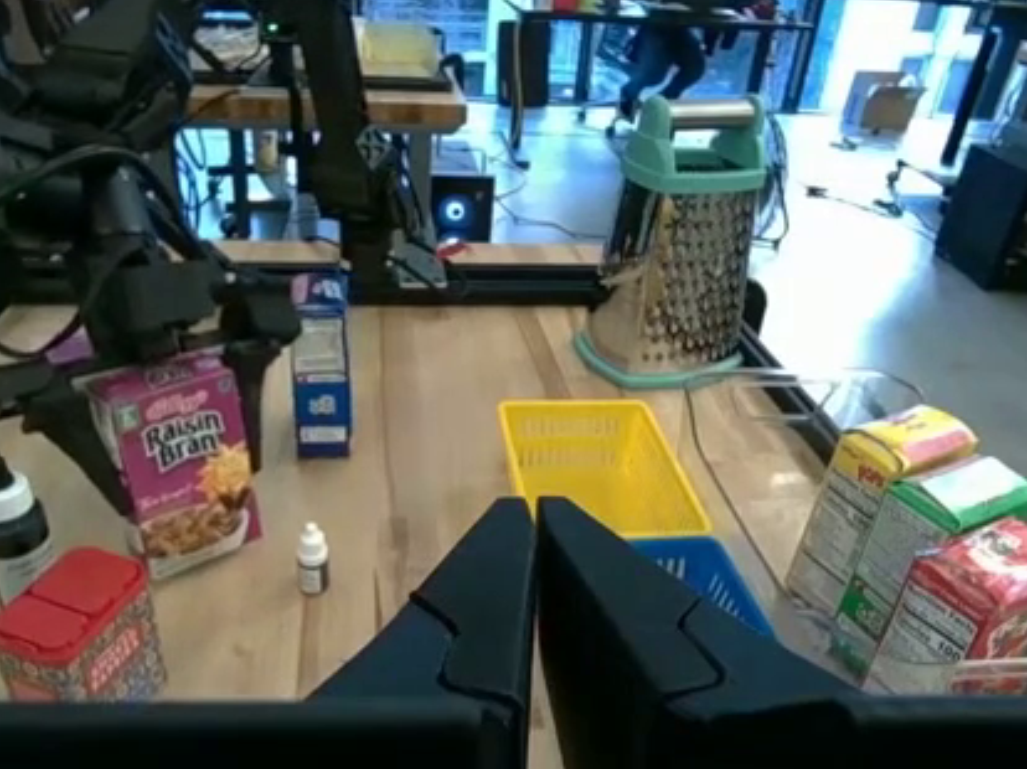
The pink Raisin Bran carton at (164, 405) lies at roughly 453 millimeters from the camera.
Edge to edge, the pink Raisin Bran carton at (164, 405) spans 73 millimeters.
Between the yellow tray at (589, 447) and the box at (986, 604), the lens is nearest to the box.
